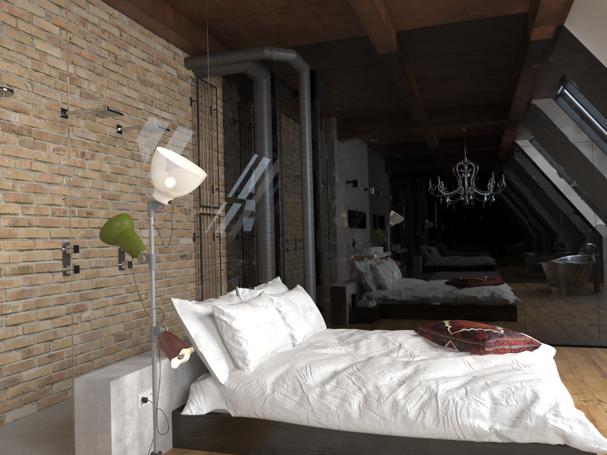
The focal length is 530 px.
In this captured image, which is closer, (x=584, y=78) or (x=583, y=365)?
(x=583, y=365)

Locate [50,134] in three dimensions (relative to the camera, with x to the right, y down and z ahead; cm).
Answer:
(-182, -67, 378)

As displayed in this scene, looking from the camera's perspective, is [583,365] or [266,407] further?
[583,365]

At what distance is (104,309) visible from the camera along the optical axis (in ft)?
8.88

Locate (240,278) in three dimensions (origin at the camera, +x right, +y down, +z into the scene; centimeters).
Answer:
(-51, 41, 427)

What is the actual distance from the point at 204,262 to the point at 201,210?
373mm

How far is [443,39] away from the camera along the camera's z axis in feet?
18.3

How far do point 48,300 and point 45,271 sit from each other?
0.68 feet

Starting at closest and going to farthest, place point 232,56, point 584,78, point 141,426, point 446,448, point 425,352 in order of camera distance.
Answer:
point 446,448, point 141,426, point 425,352, point 232,56, point 584,78

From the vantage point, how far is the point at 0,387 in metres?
3.32

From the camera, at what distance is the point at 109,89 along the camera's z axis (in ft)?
9.20

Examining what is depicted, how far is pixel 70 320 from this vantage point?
12.8 ft

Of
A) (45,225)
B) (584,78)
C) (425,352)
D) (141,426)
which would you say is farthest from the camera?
(584,78)

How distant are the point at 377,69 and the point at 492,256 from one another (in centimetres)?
237

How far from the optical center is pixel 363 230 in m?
5.83

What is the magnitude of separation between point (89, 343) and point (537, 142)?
457 centimetres

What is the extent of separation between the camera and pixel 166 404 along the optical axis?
2847 millimetres

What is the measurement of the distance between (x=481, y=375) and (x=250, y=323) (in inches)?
50.5

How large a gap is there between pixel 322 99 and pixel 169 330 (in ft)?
11.8

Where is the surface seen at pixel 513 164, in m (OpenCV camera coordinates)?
(2.14, -0.64, 5.35)

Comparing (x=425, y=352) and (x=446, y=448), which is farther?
(x=425, y=352)

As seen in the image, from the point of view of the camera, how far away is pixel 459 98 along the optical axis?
5522mm

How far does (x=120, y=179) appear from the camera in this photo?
2.86 m
